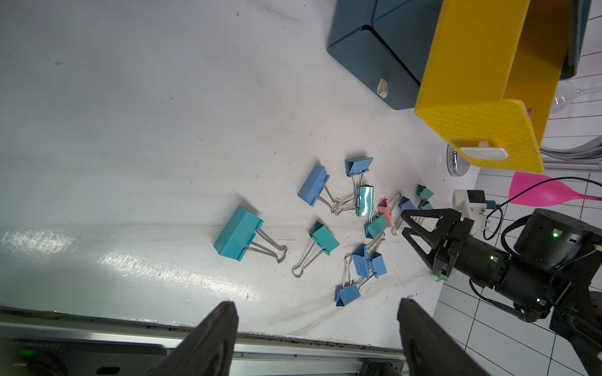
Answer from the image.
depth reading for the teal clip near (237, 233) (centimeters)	23
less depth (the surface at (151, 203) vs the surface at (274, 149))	surface at (151, 203)
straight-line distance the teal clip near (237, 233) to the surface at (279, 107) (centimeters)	15
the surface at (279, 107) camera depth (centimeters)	26
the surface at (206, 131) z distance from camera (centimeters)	22
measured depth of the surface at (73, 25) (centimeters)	16
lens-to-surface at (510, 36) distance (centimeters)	14
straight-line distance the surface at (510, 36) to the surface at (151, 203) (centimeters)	30
